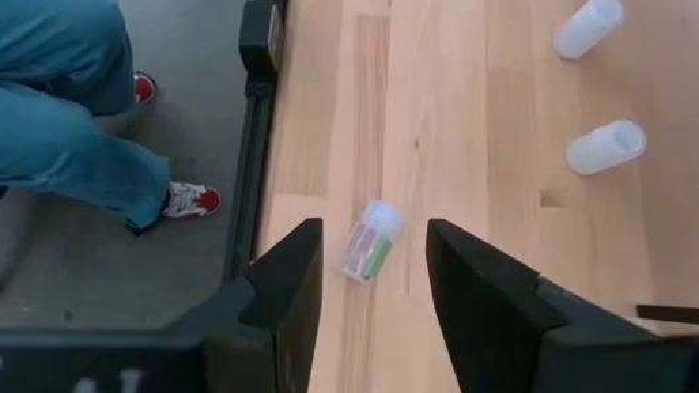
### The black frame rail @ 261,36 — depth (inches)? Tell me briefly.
From the viewpoint of this photo, the black frame rail @ 261,36 is 13.9 inches away.

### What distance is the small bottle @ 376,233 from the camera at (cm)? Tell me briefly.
The small bottle @ 376,233 lies at roughly 34.2 centimeters from the camera.

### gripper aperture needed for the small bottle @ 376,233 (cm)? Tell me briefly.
A grasp on the small bottle @ 376,233 requires a jaw opening of about 3.2 centimeters.

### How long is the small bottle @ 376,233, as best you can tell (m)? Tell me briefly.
Tip to tip, the small bottle @ 376,233 measures about 0.064 meters.

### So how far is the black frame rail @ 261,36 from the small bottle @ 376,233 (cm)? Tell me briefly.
As the crow flies, the black frame rail @ 261,36 to the small bottle @ 376,233 is 18.0 centimeters.

